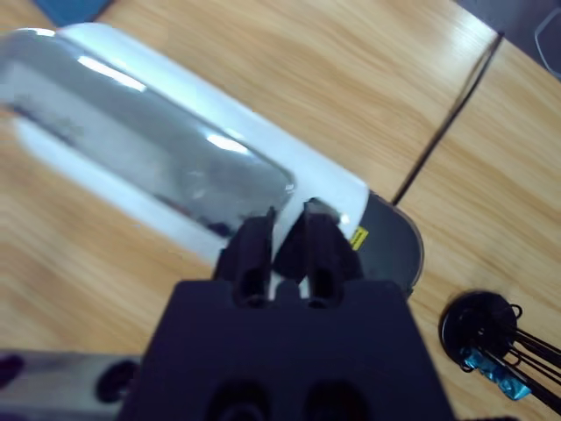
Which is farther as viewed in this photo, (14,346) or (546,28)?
(546,28)

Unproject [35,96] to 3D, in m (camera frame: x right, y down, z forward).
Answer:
(-0.130, -0.065, 0.130)

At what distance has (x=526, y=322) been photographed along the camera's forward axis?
0.37m

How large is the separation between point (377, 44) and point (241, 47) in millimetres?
179

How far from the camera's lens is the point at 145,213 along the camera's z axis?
14.9 cm

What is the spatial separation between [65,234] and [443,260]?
52.3 cm

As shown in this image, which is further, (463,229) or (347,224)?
(463,229)

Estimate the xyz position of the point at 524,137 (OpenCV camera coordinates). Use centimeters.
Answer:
(32.6, -11.7, 35.0)

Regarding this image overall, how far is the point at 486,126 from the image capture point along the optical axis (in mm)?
349

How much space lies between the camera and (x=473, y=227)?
1.175 feet

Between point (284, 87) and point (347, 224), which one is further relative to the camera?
point (284, 87)

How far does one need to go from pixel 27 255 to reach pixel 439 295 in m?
0.58

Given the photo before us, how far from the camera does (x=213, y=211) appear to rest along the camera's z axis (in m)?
0.14

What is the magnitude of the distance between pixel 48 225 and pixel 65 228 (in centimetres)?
2.4

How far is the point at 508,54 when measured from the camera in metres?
0.34

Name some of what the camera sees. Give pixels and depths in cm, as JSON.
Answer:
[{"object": "black stand", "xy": [491, 338], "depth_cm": 34.7}, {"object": "white coffee machine", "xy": [175, 175], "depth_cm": 13.5}]

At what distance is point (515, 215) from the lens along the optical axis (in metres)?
0.36

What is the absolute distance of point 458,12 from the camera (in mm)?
338
